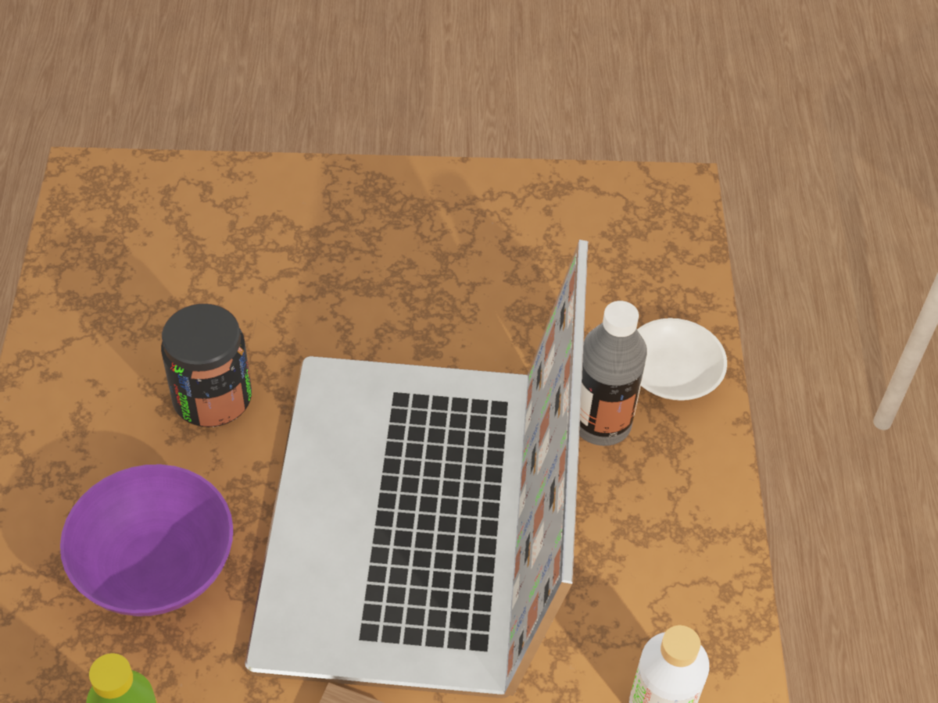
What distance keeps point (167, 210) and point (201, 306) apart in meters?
0.247

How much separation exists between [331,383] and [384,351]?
7.0cm

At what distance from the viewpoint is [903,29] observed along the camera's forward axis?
114.95 inches

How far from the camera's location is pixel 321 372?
1455mm

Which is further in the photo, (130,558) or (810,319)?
(810,319)

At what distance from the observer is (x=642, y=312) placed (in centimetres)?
152.8

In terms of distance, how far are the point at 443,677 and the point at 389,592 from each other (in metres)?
0.093

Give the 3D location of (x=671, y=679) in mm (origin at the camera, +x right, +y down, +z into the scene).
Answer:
(160, 260, 1185)

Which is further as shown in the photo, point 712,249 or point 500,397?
point 712,249

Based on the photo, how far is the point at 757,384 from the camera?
2387 mm

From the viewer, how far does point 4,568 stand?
4.358ft

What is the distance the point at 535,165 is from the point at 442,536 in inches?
19.25

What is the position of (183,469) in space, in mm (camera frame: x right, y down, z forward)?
(-256, 106, 1338)

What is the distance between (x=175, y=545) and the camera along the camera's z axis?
134.3cm

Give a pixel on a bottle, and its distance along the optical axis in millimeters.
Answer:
[671, 669], 1182 millimeters

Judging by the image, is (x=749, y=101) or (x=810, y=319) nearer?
(x=810, y=319)

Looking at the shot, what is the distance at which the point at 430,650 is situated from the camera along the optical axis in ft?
4.202

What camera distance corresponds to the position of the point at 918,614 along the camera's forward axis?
2149mm
